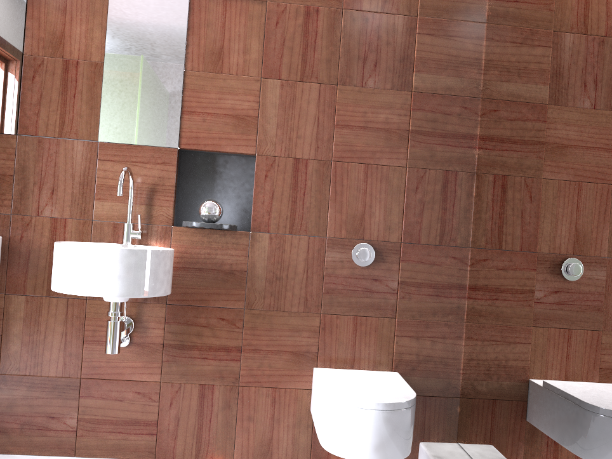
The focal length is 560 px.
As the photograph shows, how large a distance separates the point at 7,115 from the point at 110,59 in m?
0.46

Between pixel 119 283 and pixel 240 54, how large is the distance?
3.49ft

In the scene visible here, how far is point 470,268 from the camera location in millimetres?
2357

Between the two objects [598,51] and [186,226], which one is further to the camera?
[186,226]

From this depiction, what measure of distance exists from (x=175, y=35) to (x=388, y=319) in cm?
146

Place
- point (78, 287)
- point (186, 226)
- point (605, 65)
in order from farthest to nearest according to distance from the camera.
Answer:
1. point (186, 226)
2. point (78, 287)
3. point (605, 65)

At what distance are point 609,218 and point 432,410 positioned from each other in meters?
1.25

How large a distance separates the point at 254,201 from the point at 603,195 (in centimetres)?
131

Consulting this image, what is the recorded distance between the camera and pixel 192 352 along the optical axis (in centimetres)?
230

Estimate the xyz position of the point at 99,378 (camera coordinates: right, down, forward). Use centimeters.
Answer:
(-83, 60, 227)

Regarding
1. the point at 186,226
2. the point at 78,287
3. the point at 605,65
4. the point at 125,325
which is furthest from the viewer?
the point at 186,226

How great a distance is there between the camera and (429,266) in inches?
92.8

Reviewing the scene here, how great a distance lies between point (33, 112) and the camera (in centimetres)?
226

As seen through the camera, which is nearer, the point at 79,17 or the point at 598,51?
the point at 598,51

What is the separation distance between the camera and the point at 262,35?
7.65 feet

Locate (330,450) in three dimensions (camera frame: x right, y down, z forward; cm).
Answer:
(8, 74, 187)

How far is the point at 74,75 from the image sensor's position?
7.46 feet

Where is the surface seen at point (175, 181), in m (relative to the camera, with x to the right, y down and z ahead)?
(-0.53, -0.19, 2.30)

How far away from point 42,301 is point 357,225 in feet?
4.28

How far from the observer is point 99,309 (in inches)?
89.5

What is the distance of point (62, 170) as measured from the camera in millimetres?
2268

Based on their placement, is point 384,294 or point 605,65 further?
point 384,294

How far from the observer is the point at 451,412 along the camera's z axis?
7.74 feet
